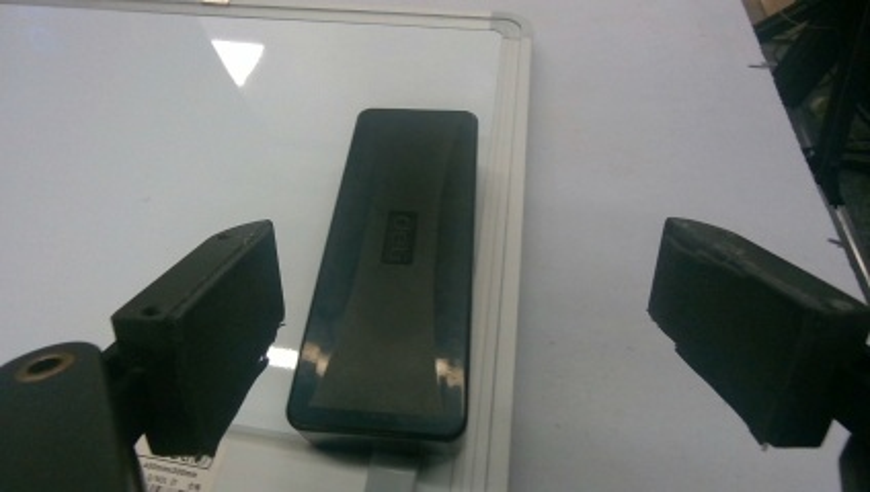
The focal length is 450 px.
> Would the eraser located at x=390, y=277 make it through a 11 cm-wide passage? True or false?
True.
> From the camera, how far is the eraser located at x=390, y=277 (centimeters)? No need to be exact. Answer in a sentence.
In this image, the depth of the eraser located at x=390, y=277 is roughly 15 cm.
